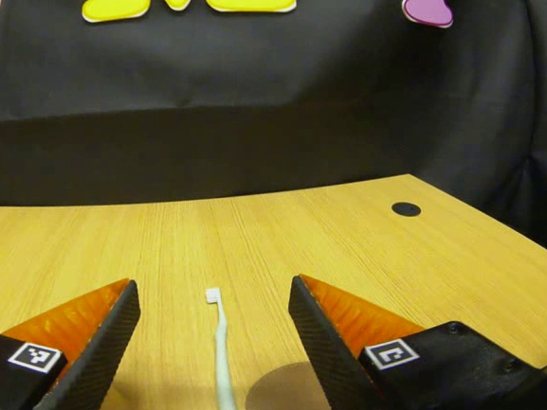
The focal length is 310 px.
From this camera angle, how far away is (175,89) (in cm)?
41.5

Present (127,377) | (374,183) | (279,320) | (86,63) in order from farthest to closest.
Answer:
(374,183) > (86,63) > (279,320) > (127,377)

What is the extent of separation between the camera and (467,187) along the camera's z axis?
55.2 cm

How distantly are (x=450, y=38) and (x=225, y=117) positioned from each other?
528mm

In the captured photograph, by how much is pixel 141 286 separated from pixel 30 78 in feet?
1.343

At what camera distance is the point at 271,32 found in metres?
0.422

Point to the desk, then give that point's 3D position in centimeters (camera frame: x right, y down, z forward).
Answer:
(467, 257), at (28.9, 9.8, 37.6)

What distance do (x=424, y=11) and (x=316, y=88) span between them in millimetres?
335

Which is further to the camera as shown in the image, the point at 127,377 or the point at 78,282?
the point at 78,282

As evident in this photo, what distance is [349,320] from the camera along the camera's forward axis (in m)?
0.115

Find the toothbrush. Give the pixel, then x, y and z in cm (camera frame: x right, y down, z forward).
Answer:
[222,356], at (-3.7, 15.5, 23.8)

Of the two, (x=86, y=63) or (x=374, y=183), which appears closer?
(x=86, y=63)

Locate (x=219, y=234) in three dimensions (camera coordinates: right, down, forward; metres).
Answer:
(-0.077, 0.050, 0.435)

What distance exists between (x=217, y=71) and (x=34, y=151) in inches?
13.63

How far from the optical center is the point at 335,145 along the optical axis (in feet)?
1.816

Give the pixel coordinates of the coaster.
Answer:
(283, 399)

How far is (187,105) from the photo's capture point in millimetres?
429

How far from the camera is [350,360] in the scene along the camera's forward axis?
87mm

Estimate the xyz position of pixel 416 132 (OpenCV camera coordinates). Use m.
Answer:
(0.312, -0.161, 0.582)

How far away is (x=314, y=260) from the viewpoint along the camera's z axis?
38.7 centimetres
